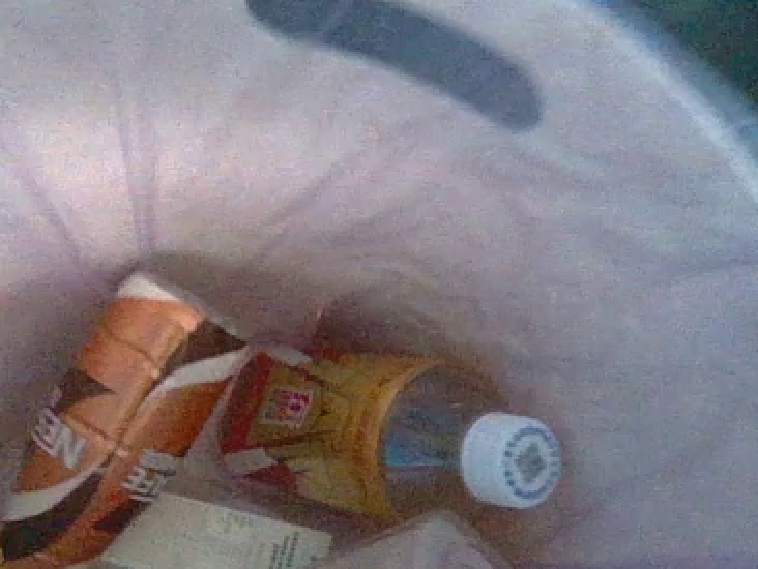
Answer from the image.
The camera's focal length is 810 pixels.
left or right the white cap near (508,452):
right
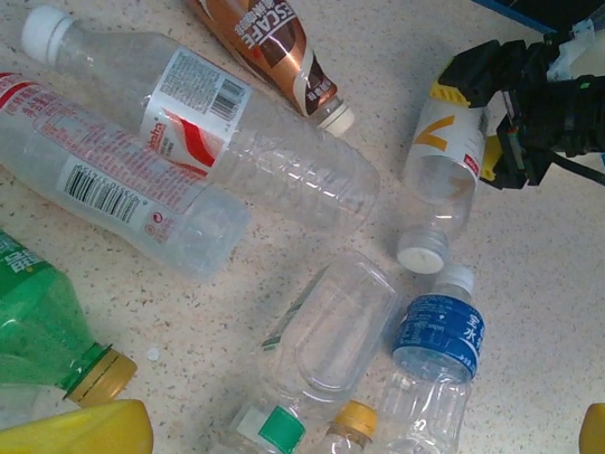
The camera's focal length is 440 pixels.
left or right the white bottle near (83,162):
left
